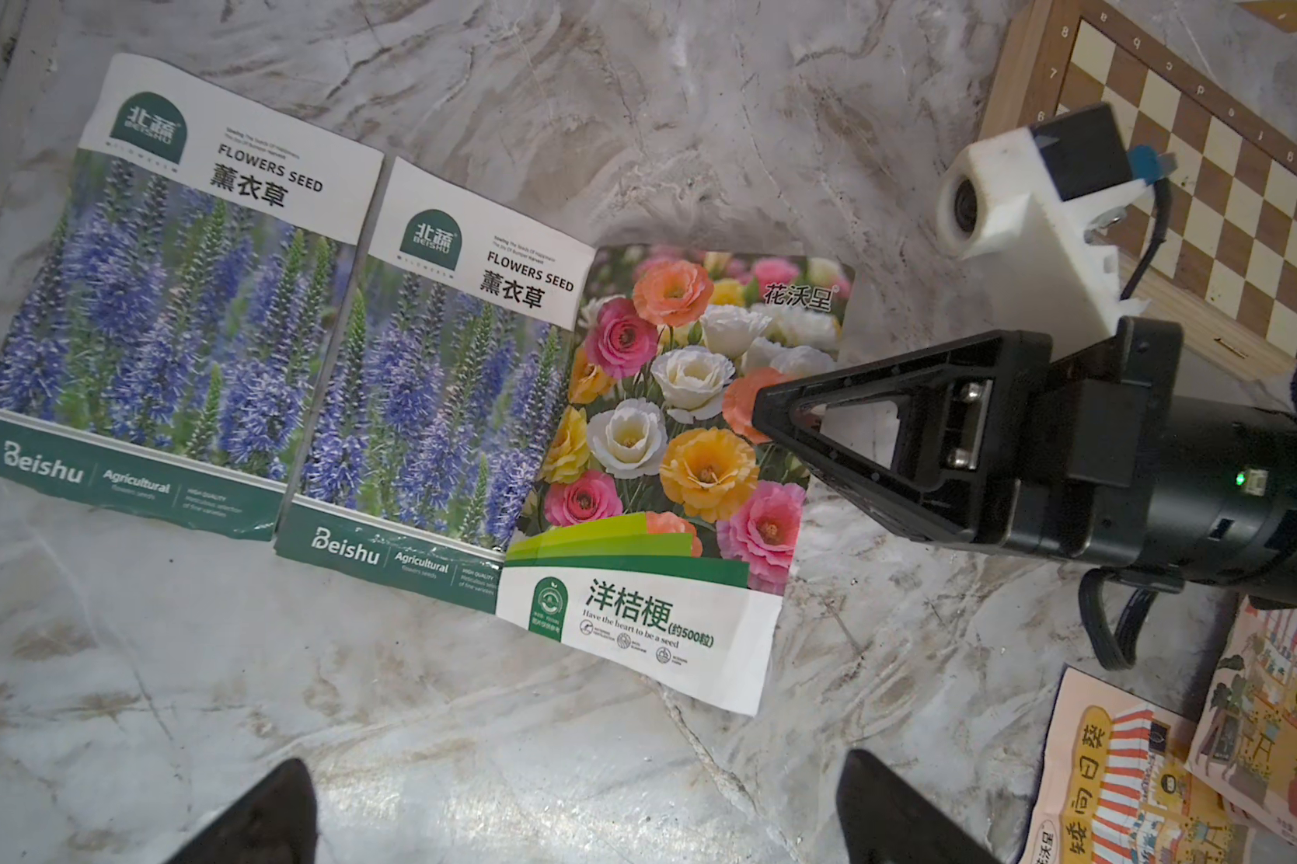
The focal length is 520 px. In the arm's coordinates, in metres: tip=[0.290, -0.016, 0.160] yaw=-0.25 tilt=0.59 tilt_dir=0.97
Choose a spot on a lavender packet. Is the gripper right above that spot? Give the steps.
Lavender packet: at (409, 389)
Where the gripper would land: (507, 631)
Offset right in the image: about -0.045 m
Offset up in the image: about 0.102 m
Image right, in the arm's axes = (cos(yaw), sin(yaw)) = (cos(-0.25), sin(-0.25)) = (0.969, -0.247)
Image up, in the arm's axes = (-sin(yaw), cos(yaw)) = (0.247, 0.969)
Move = offset right * image right + offset up * image up = -0.045 * (0.969, -0.247) + 0.102 * (0.247, 0.969) = (-0.018, 0.110) m
New position = tip + move = (0.290, -0.016) + (-0.018, 0.110) = (0.272, 0.094) m
Distance to move = sqrt((-0.018)^2 + 0.110^2) = 0.111 m
Lined up (within 0.02 m)? 0.111 >= 0.02, so no
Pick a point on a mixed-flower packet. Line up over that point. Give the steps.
Mixed-flower packet: at (667, 454)
Where the gripper would land: (507, 631)
Offset right in the image: about 0.064 m
Offset up in the image: about 0.073 m
Image right, in the arm's axes = (cos(yaw), sin(yaw)) = (cos(-0.25), sin(-0.25)) = (0.969, -0.247)
Image up, in the arm's axes = (-sin(yaw), cos(yaw)) = (0.247, 0.969)
Move = offset right * image right + offset up * image up = 0.064 * (0.969, -0.247) + 0.073 * (0.247, 0.969) = (0.080, 0.055) m
New position = tip + move = (0.290, -0.016) + (0.080, 0.055) = (0.370, 0.039) m
Distance to move = sqrt(0.080^2 + 0.055^2) = 0.097 m
Already lined up (within 0.02 m)? 0.097 >= 0.02, so no
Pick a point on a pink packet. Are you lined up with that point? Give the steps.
Pink packet: at (1126, 816)
Where the gripper would land: (507, 631)
Offset right in the image: about 0.361 m
Offset up in the image: about -0.114 m
Image right, in the arm's axes = (cos(yaw), sin(yaw)) = (cos(-0.25), sin(-0.25)) = (0.969, -0.247)
Image up, in the arm's axes = (-sin(yaw), cos(yaw)) = (0.247, 0.969)
Move = offset right * image right + offset up * image up = 0.361 * (0.969, -0.247) + (-0.114) * (0.247, 0.969) = (0.322, -0.200) m
New position = tip + move = (0.290, -0.016) + (0.322, -0.200) = (0.612, -0.216) m
Distance to move = sqrt(0.322^2 + (-0.200)^2) = 0.379 m
Lined up (within 0.02 m)? 0.379 >= 0.02, so no
